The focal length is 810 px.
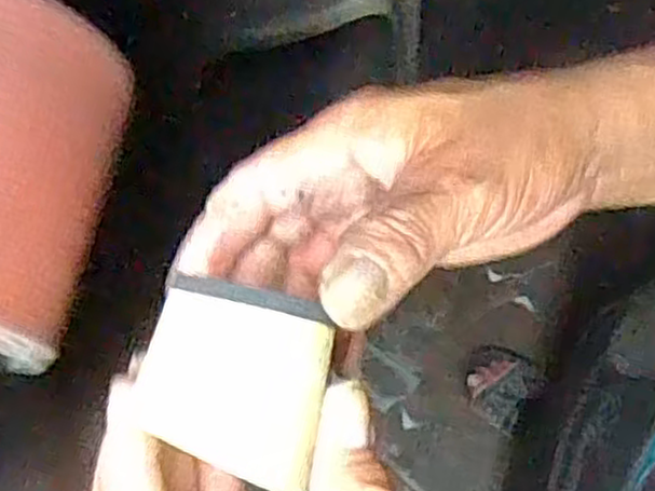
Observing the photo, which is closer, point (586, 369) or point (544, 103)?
point (544, 103)

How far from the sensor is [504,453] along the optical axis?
0.357m

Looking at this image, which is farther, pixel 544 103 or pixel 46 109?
pixel 544 103

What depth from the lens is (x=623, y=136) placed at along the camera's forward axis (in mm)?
275

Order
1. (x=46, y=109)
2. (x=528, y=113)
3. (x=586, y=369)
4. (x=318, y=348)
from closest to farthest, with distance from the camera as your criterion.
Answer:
(x=46, y=109) < (x=318, y=348) < (x=528, y=113) < (x=586, y=369)

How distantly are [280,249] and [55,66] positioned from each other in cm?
11.0

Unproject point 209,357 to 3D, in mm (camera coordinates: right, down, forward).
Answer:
(-33, 32, 227)

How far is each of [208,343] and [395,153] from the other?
8.6cm

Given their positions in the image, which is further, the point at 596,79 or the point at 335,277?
the point at 596,79

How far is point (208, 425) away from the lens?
8.78 inches

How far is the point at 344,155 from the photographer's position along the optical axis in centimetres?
26.7

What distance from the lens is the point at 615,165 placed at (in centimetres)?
28.3

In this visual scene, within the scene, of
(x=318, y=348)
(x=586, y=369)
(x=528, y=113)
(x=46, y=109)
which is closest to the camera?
(x=46, y=109)

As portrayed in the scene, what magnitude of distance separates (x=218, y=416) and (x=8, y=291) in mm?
65

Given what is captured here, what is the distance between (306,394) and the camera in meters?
0.233

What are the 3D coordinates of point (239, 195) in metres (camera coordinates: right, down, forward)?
(-0.030, -0.017, 0.275)

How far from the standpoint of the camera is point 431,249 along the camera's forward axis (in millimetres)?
235

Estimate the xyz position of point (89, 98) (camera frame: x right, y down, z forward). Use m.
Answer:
(-0.065, -0.040, 0.221)

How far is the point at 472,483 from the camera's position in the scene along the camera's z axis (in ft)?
1.178

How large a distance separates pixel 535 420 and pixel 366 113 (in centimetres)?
16.9

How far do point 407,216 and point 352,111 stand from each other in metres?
0.051

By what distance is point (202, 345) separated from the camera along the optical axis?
0.745 feet

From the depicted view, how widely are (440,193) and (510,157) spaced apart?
26 millimetres
